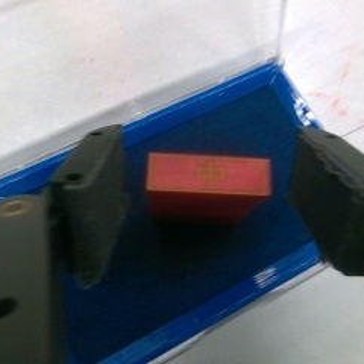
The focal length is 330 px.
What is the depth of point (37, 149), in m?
0.146
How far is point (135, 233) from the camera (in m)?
0.124
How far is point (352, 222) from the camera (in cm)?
7.2
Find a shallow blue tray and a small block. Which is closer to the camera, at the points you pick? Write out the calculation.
Shallow blue tray: at (184, 302), depth: about 11.7 cm
Small block: at (208, 185), depth: about 9.1 cm
Depths: 9.1 < 11.7
Closer: small block
